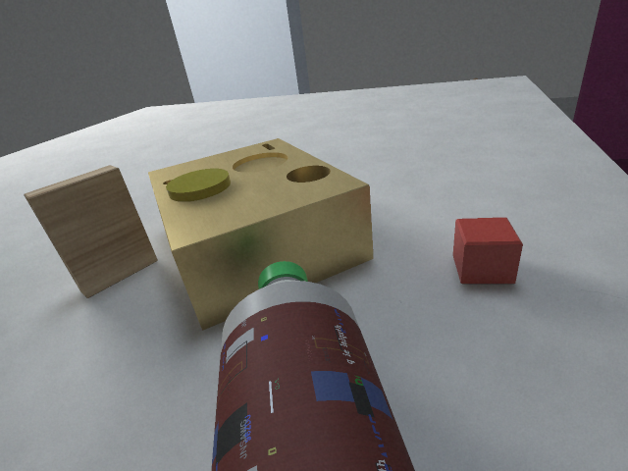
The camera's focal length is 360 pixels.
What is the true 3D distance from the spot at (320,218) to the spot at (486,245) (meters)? 0.108 m
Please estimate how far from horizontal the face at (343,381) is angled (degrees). 29°
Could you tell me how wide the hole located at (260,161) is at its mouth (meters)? 0.052 m
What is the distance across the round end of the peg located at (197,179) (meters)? 0.050 m
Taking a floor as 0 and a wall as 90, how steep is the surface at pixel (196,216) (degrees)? 0°
